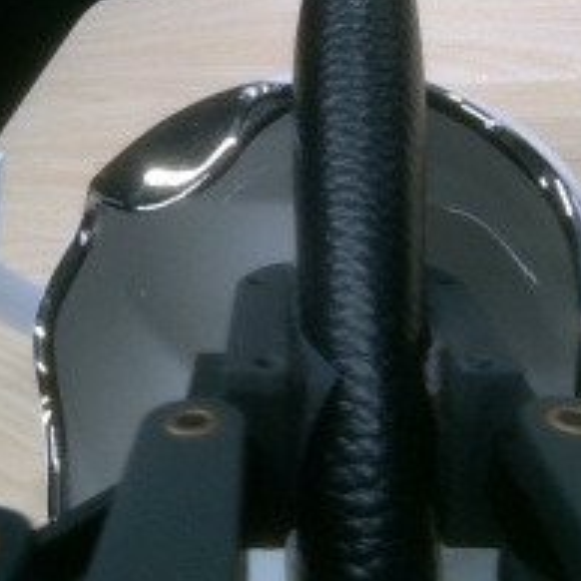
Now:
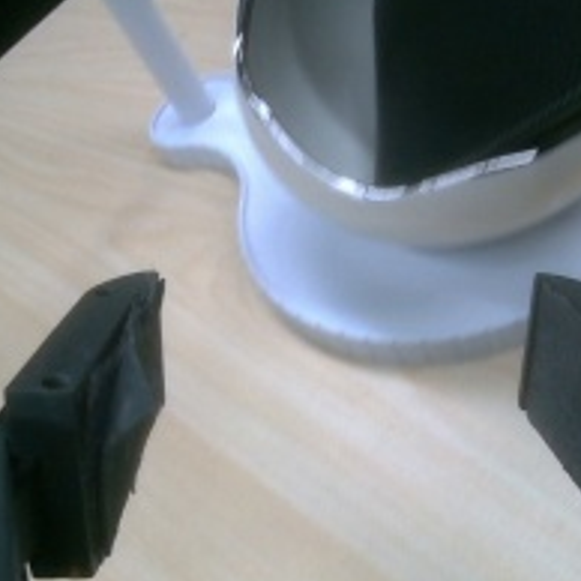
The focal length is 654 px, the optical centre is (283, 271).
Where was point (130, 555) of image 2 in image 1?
out of view
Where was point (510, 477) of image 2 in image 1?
out of view
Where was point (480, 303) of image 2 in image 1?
out of view
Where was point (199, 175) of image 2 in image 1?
hidden
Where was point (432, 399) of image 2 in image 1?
out of view
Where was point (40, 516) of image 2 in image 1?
on the gripper
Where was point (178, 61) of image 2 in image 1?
hidden
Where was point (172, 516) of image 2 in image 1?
out of view
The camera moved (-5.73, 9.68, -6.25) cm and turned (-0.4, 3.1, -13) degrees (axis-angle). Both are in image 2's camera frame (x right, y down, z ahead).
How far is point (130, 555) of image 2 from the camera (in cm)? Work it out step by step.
Same point in image 1: out of view, so can't triangulate
Depth ≈ 22.6 cm
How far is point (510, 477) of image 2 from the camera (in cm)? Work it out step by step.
Same point in image 1: out of view, so can't triangulate
Depth ≈ 19.5 cm
